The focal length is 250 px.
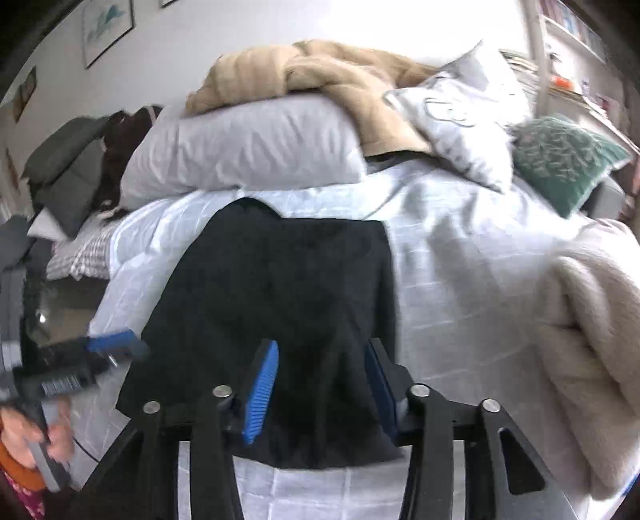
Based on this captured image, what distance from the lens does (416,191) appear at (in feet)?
1.552

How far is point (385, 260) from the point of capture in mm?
259

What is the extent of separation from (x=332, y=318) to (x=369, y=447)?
106 mm

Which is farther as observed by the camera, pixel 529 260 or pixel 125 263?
pixel 125 263

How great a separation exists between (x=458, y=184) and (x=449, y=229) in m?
0.187

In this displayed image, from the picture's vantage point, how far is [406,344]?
271mm

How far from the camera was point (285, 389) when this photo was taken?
0.169m

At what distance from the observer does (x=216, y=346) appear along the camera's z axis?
204 mm

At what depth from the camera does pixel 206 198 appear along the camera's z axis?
0.557 m

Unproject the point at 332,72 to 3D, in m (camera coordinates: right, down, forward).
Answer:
(0.027, -0.474, 0.420)

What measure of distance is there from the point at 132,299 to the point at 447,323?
53.4 cm

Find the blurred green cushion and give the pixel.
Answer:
(563, 160)

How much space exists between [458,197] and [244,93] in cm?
56.7

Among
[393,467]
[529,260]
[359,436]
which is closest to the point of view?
[359,436]

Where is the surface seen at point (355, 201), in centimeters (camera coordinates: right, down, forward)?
(6.9, -15.5, 47.8)

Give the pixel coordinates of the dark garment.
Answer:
[280,280]

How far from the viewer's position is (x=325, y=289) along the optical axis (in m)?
0.222

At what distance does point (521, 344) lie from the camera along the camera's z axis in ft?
0.673

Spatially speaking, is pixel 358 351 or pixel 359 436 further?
pixel 358 351
